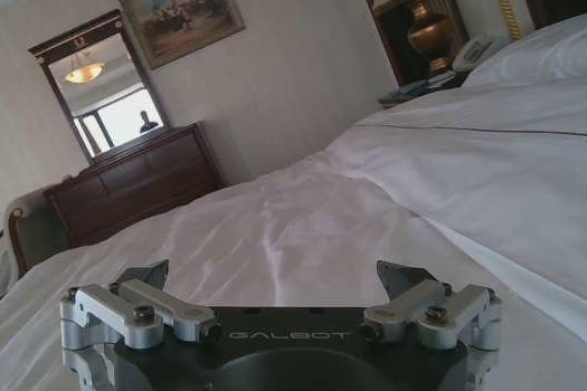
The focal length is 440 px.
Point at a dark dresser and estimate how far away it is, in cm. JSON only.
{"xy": [167, 171], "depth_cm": 300.8}
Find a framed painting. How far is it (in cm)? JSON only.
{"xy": [182, 11], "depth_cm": 331.1}
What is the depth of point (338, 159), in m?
1.226
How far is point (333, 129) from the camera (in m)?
3.480
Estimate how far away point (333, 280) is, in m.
0.553
